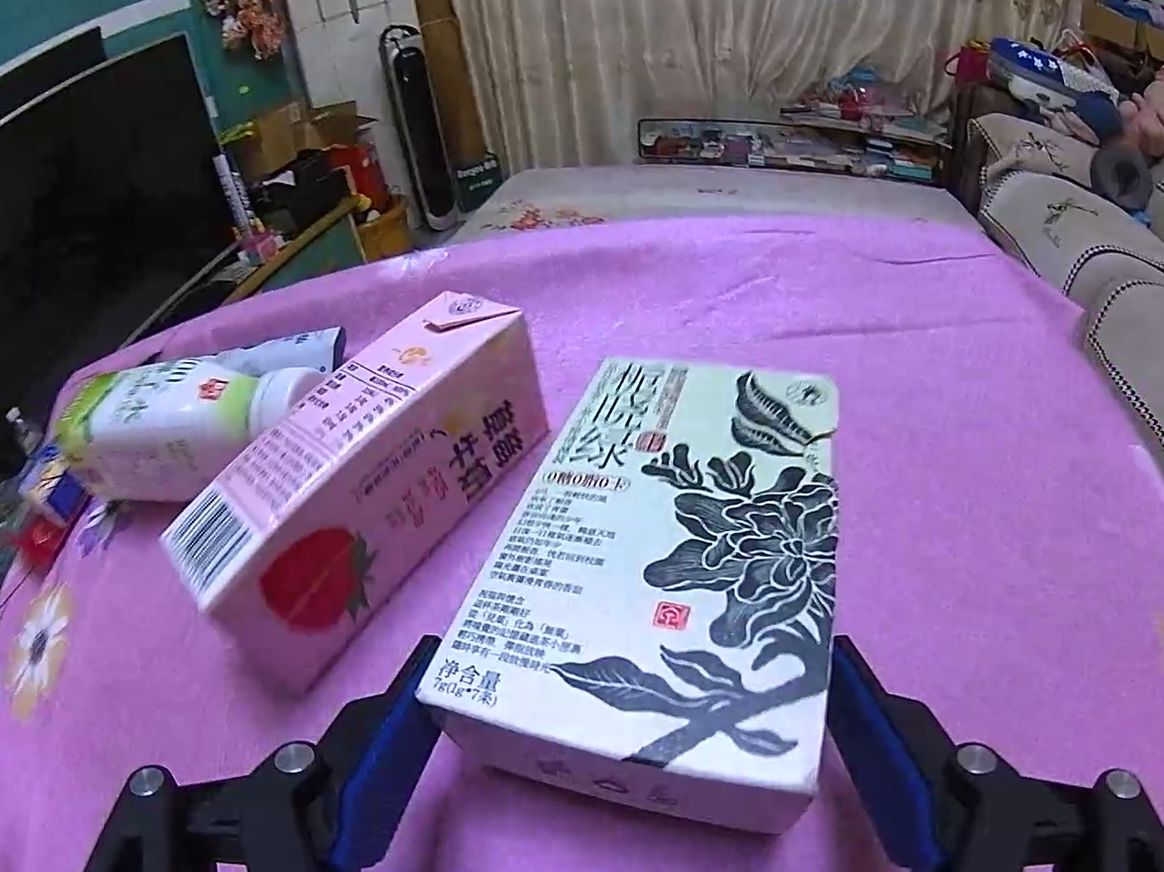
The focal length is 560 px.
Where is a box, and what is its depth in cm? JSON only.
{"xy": [666, 561], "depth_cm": 10.6}
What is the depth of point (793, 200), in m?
1.58
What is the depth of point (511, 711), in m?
0.09
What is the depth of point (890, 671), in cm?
12.3
